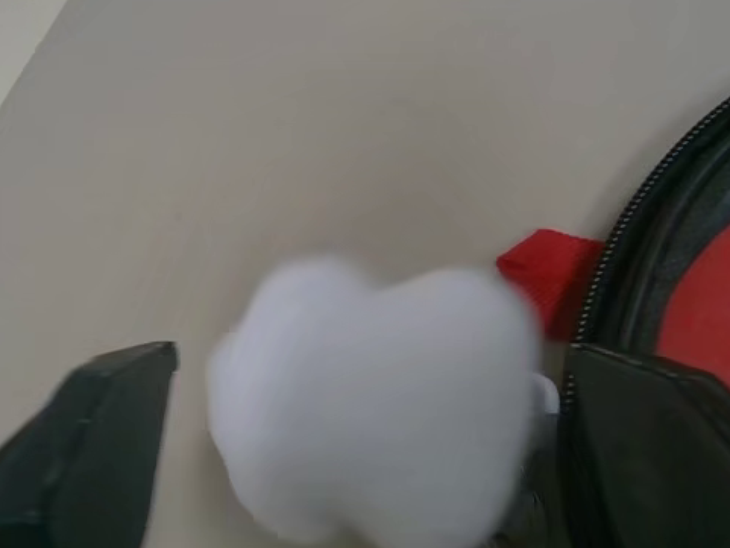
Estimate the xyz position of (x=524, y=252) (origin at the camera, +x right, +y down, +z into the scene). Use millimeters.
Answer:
(35, -4, 135)

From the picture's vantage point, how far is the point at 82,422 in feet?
0.21

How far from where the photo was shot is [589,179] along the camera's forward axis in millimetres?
143

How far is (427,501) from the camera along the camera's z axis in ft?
0.32

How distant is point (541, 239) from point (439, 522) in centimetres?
6.7

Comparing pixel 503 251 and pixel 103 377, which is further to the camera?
pixel 503 251

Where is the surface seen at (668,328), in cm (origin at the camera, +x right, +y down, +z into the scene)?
(5.8, 1.1, 11.8)

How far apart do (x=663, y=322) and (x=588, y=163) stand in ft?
0.15

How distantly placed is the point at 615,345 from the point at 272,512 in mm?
72

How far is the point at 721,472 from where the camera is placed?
0.221ft

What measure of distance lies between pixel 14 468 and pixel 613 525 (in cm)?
7.8

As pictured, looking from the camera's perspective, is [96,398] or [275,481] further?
[275,481]

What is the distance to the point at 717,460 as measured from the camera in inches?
2.68

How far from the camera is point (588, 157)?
0.482ft

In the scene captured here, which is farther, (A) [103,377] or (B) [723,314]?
(B) [723,314]

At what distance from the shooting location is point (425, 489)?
0.321 ft

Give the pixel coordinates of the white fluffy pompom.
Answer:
(372, 401)

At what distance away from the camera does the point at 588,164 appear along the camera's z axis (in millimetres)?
146
